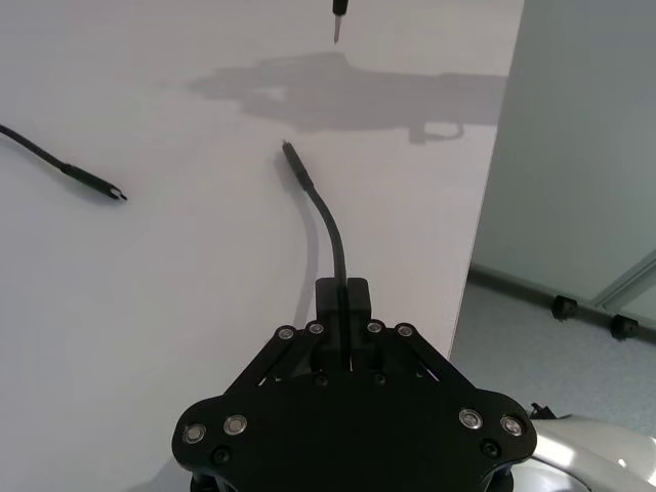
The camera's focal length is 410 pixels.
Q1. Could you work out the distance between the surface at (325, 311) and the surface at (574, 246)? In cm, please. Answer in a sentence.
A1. It's about 95.0 cm.

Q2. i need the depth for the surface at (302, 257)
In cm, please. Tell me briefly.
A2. Looks like 21.3 cm.

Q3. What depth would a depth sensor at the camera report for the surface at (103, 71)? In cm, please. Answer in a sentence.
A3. The camera is 31.4 cm from the surface at (103, 71).

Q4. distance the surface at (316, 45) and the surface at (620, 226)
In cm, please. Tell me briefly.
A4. About 80.7 cm, straight-line.

